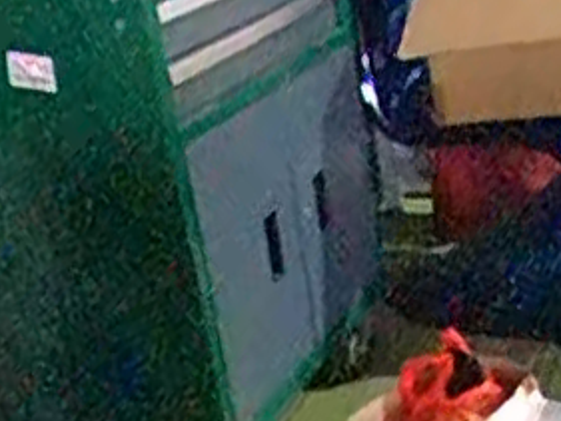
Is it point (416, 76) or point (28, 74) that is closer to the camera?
point (28, 74)

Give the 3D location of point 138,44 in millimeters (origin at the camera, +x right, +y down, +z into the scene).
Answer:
(-173, -203, 1443)

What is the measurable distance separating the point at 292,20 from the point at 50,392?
0.745 metres

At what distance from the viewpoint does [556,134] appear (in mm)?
2170

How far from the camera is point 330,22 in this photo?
6.534 feet

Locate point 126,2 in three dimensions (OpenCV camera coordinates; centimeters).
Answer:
(-18.4, -25.0, 141.9)

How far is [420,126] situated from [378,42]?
1.033 ft

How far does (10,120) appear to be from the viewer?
1601 mm

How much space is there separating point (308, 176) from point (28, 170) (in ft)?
1.726

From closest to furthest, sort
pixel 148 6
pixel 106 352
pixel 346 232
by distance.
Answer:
pixel 148 6
pixel 106 352
pixel 346 232

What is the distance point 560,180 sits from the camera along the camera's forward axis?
91.34 inches

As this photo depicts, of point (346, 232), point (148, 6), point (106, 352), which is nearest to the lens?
point (148, 6)

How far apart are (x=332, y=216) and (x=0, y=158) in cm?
60.2

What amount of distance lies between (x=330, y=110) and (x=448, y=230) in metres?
0.686

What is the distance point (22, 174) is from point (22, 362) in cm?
31.2

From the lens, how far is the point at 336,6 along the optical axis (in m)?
1.985

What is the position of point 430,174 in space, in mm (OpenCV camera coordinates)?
(322, -78, 2448)

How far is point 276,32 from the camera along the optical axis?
201.0 centimetres

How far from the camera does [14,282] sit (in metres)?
1.738

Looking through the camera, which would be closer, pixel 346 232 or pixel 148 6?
pixel 148 6

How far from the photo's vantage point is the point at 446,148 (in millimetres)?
2343

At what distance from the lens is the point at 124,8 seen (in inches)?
55.96
